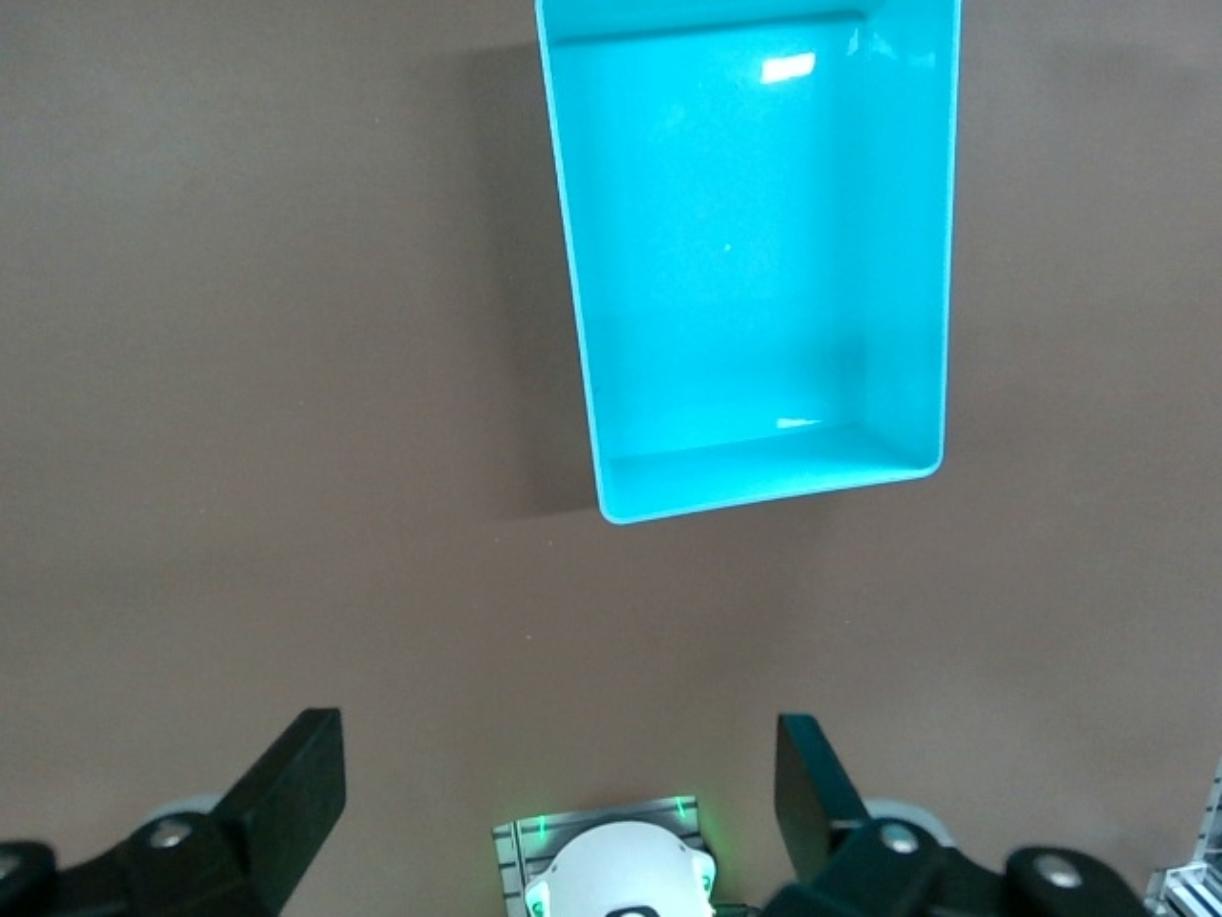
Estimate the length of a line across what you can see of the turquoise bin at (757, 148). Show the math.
Actual size ≈ 25.5 cm
Opposite edges: (569, 261), (948, 261)
Size in pixels = 948 - 569 = 379 px
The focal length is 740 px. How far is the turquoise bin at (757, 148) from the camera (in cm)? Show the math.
Depth = focal length * actual size / size in pixels = 740 * 25.5 / 379 = 49.8 cm
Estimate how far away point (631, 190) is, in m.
0.525
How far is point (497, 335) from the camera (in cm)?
54.5
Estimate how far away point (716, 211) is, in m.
0.536
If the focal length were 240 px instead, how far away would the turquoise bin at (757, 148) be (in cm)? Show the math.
Depth = focal length * actual size / size in pixels = 240 * 25.5 / 379 = 16.1 cm
